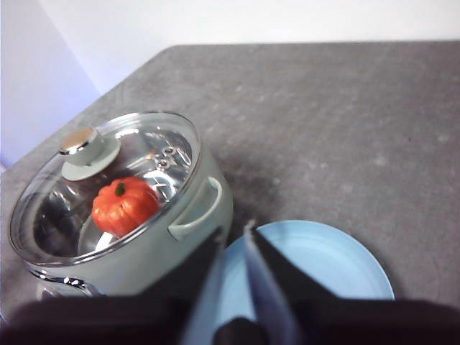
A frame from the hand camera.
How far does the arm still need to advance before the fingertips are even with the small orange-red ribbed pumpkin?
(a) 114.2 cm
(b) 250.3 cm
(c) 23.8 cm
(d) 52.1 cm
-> c
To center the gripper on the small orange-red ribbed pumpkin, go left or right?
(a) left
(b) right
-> a
